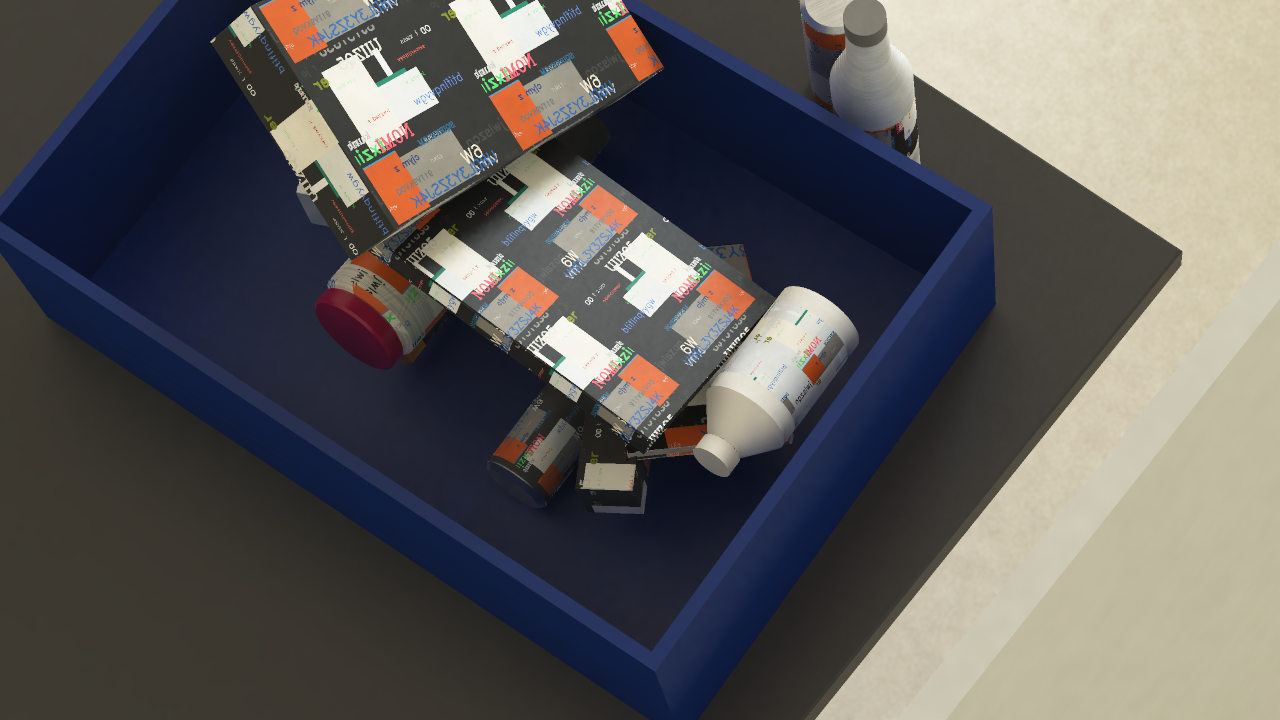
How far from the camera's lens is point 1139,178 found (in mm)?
3168

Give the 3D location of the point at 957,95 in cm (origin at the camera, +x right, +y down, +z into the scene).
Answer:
(32.5, -27.1, 322.7)

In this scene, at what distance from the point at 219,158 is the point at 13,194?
0.223 m

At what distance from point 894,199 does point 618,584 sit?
34.0 centimetres

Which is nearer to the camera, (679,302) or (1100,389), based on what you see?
(679,302)

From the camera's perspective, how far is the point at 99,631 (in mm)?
2307

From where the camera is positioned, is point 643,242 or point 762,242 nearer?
point 643,242

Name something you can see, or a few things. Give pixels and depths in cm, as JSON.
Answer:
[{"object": "bottle", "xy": [774, 378], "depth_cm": 215.1}, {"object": "book", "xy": [583, 288], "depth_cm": 216.0}]

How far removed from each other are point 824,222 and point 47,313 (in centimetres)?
59.4

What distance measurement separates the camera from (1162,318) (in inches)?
122.34

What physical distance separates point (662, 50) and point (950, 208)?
9.88 inches

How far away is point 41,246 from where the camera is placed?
2327 millimetres

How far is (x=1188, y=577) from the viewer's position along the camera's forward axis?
6.451ft

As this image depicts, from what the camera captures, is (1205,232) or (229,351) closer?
(229,351)

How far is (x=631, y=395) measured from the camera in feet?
6.951

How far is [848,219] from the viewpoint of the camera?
2.337 meters

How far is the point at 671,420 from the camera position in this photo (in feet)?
7.008

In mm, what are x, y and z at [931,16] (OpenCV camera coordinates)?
(302, -356, 3266)
